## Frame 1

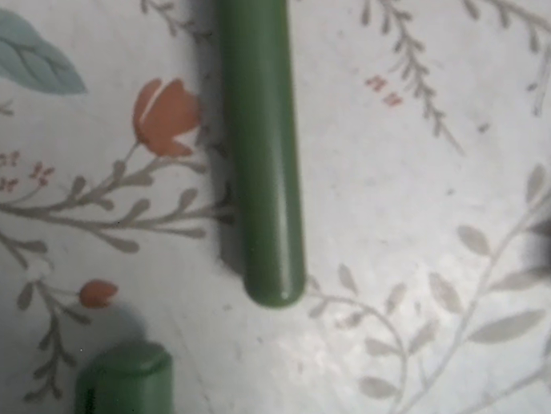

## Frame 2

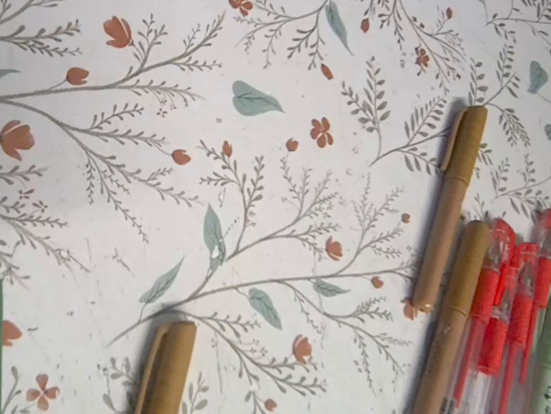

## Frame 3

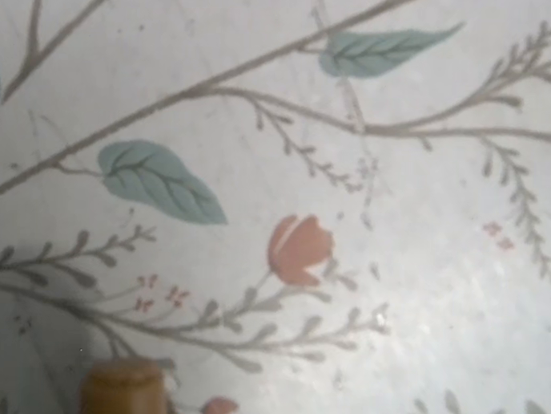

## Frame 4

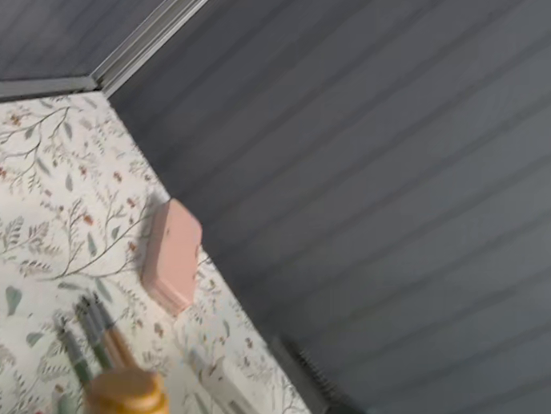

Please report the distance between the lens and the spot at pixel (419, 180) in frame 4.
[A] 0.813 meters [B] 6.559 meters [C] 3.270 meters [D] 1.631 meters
A
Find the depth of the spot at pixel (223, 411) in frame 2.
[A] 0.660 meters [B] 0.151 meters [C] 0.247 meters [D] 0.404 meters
C
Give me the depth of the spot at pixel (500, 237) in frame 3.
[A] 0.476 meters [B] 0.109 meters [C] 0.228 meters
B
